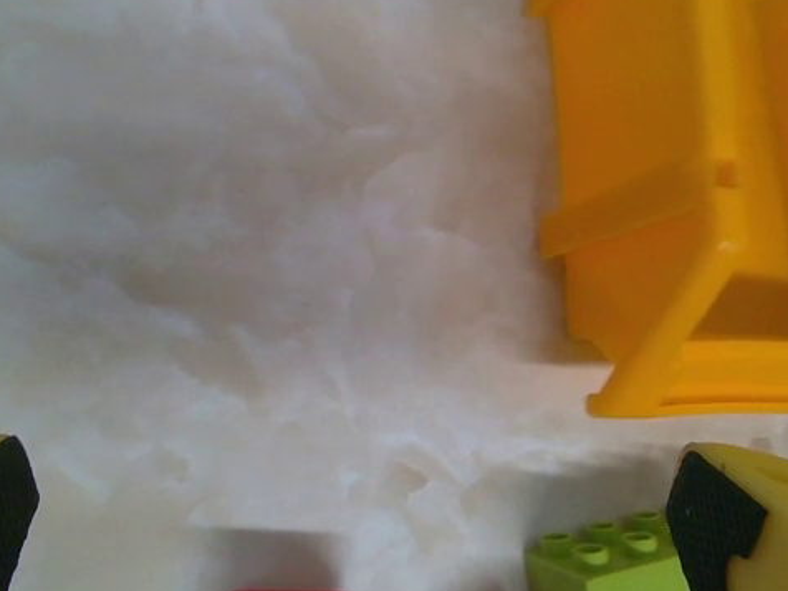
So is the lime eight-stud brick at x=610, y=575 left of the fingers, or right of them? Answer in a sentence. Compared with the jaws, the lime eight-stud brick at x=610, y=575 is off to the right.
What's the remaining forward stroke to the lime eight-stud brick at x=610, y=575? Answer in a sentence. The axial distance from the jaws to the lime eight-stud brick at x=610, y=575 is 4.3 cm.
